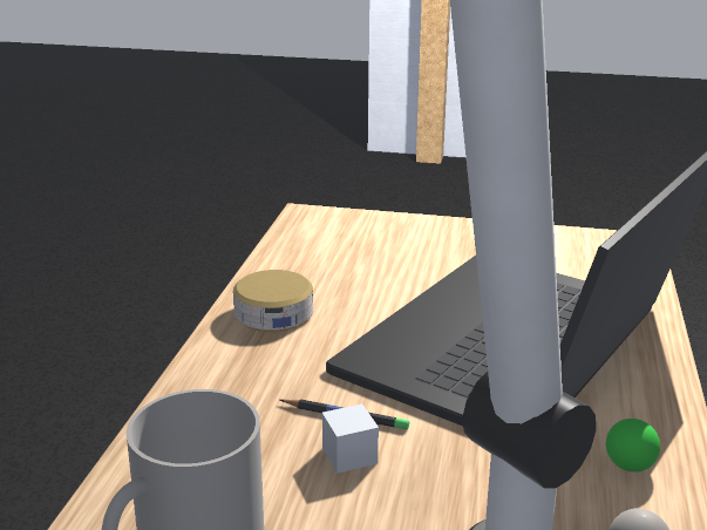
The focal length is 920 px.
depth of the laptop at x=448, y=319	38.1 in.
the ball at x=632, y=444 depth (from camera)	29.0 in.
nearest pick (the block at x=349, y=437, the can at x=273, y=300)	The block.
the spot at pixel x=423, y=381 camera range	33.9 in.
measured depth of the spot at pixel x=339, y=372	34.7 in.
